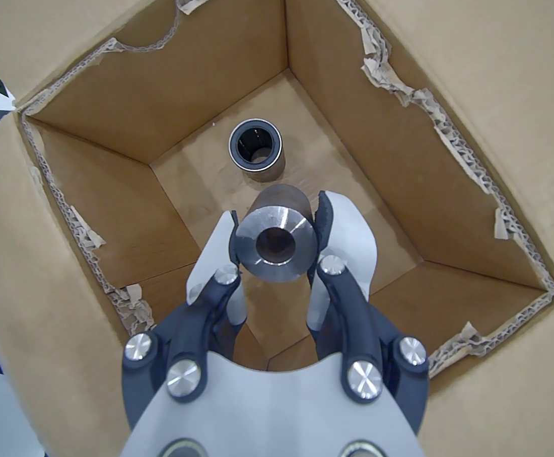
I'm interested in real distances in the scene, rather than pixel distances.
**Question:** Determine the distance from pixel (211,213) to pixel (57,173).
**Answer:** 15.4 cm

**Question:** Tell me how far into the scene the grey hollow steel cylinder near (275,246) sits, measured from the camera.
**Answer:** 10.4 cm

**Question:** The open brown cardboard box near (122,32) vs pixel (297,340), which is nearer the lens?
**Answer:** The open brown cardboard box near (122,32)

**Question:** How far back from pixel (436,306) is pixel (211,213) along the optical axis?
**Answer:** 11.1 cm

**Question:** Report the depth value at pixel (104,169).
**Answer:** 21.2 cm

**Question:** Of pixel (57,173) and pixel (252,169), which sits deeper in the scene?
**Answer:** Pixel (252,169)

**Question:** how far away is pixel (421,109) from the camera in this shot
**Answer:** 13.2 cm

